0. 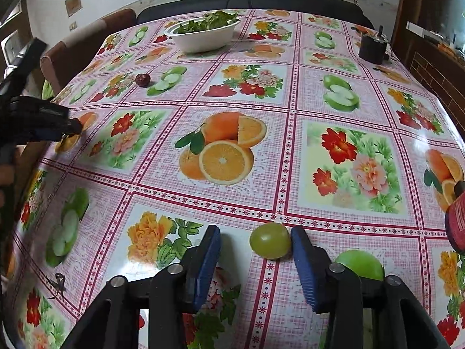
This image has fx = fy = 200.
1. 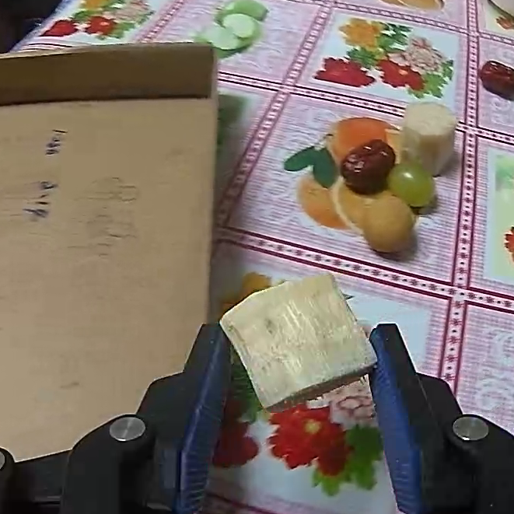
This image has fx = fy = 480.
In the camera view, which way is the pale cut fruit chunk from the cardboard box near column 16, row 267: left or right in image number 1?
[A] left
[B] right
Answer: [B]
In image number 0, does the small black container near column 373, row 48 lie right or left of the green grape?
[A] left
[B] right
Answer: [B]
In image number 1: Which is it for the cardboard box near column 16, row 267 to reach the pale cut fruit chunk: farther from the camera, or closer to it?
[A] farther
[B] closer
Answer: [B]
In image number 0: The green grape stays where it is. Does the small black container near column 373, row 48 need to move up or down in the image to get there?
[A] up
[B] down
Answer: [B]
